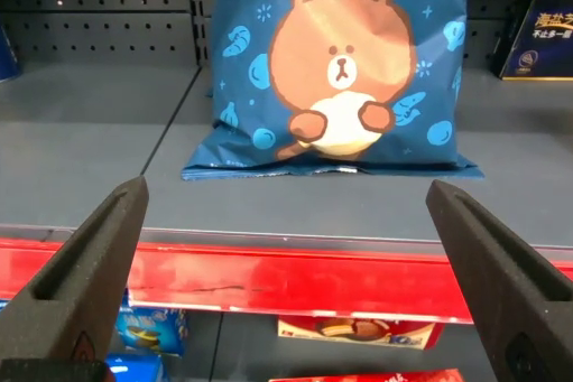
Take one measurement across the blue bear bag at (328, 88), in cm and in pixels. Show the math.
True size ≈ 15.3 cm
Edge pixels: (213, 90), (458, 86)
Size in pixels = √((458 - 213)² + (90 - 86)²) = 245 px
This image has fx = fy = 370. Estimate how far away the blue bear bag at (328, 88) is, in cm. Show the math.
Depth = focal length · true size / size in pixels = 370 · 15.3 / 245 = 23.1 cm
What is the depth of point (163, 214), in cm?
22.7
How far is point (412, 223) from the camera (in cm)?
21.5
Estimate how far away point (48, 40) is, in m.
0.440
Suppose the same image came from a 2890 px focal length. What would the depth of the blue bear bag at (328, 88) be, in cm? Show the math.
Depth = focal length · true size / size in pixels = 2890 · 15.3 / 245 = 180.5 cm
